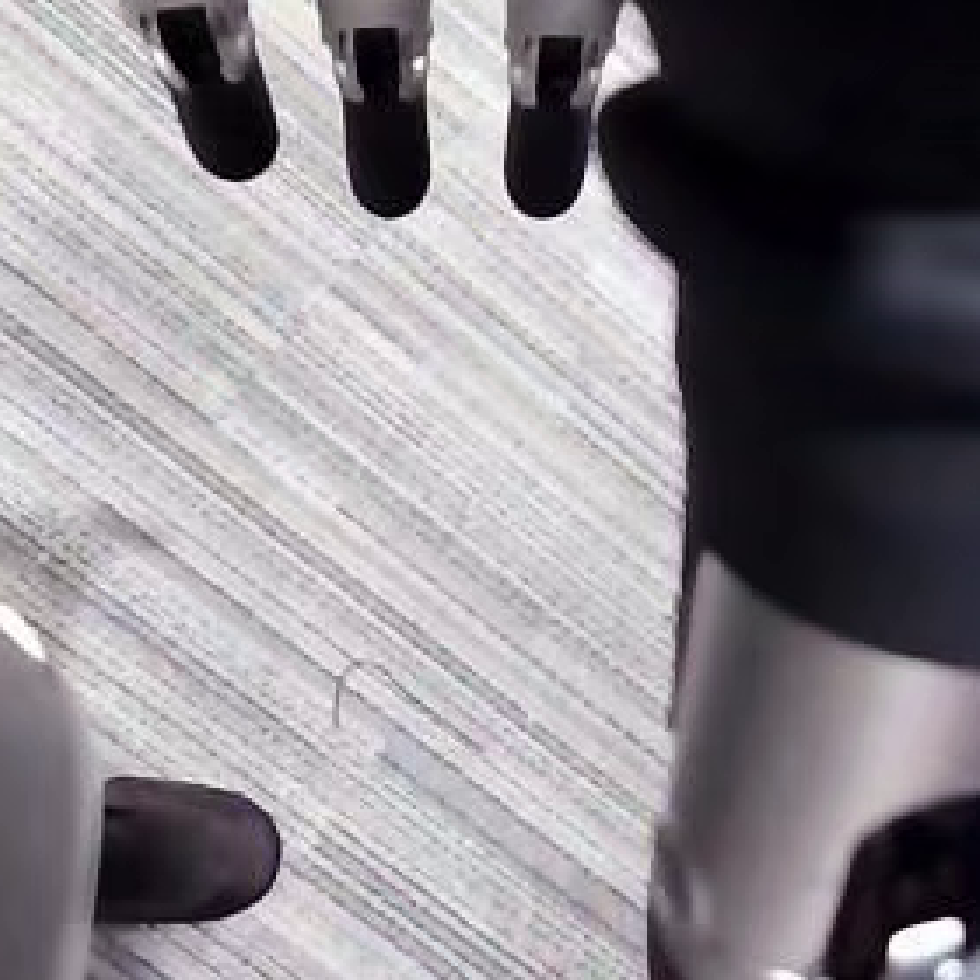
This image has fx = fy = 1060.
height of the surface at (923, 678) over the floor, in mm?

529 mm.

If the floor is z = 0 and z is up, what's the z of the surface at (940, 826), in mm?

520 mm.

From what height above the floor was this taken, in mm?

589 mm.

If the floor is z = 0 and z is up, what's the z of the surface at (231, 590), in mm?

0 mm.

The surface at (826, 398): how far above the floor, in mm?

538 mm.

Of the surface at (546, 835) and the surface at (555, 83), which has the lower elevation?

The surface at (546, 835).

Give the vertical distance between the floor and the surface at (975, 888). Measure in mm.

517 mm.

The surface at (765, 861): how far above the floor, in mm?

511 mm.

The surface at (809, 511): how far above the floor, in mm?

532 mm.

